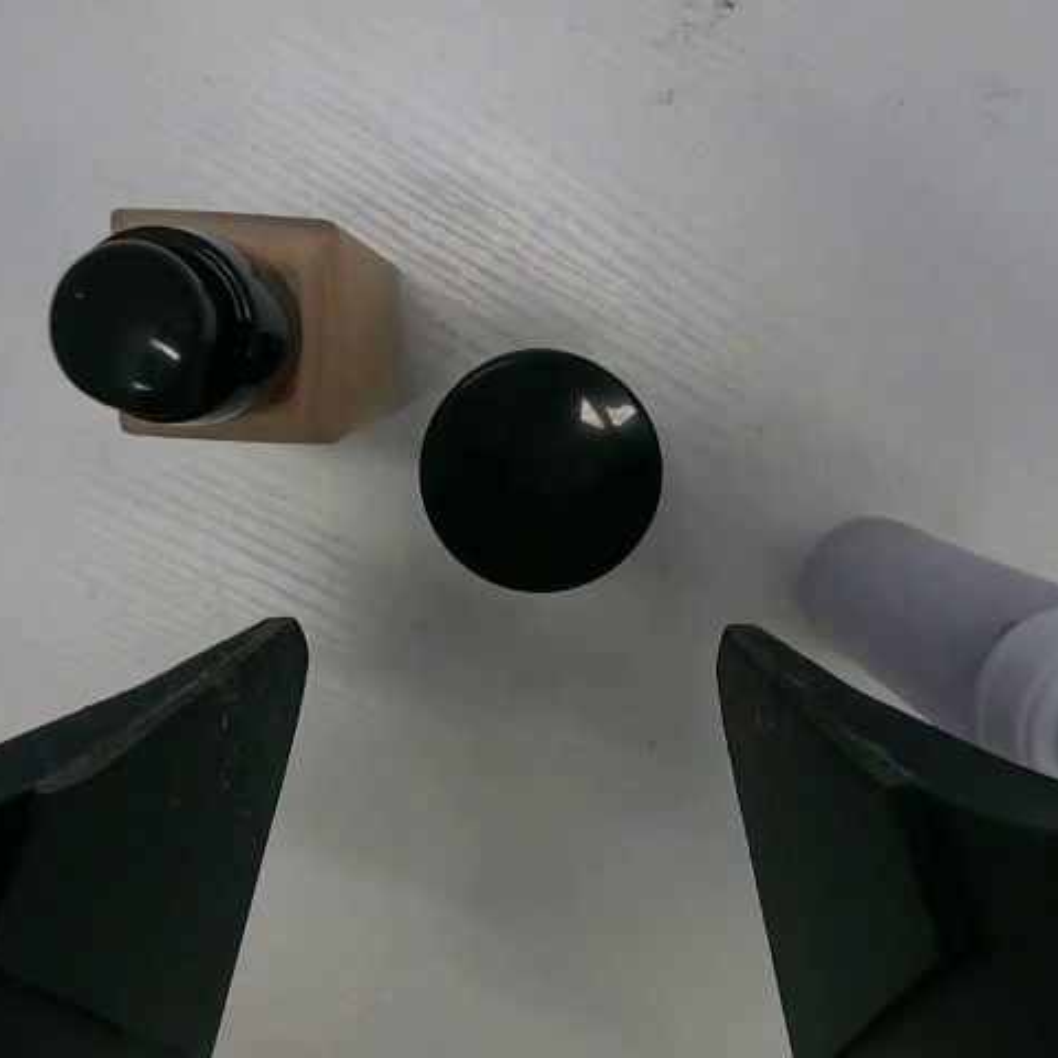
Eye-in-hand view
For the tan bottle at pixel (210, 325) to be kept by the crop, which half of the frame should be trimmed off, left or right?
right
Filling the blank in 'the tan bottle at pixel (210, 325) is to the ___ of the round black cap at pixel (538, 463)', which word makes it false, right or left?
right
